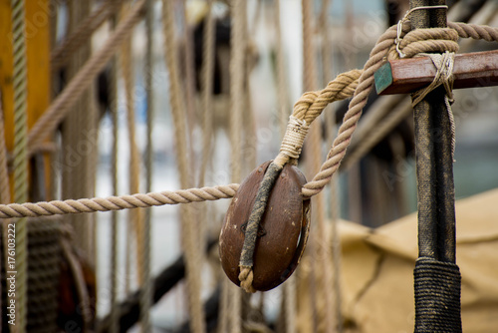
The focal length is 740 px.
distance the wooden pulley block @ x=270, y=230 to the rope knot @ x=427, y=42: 0.313 m
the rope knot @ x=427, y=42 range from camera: 0.941 m
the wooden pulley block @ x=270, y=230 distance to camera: 0.930 m
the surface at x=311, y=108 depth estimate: 0.979 m
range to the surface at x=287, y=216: 0.930 m
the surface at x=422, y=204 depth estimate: 0.960 m
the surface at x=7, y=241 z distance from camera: 1.352 m
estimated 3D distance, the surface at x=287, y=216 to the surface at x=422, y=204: 0.181 m
